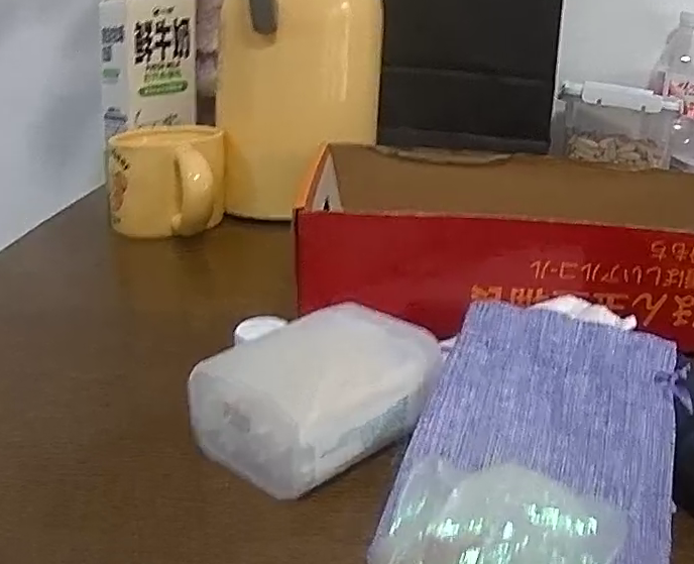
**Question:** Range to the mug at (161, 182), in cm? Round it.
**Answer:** About 57 cm.

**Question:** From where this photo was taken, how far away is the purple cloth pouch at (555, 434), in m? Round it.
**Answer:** Looks like 0.27 m.

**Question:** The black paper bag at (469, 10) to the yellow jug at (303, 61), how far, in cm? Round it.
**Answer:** Looks like 21 cm.

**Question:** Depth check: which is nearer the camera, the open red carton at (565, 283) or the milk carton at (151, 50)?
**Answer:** Closer: the open red carton

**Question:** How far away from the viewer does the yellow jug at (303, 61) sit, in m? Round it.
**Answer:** It's roughly 0.59 m from the lens.

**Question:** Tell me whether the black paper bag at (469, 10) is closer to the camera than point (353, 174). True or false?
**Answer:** false

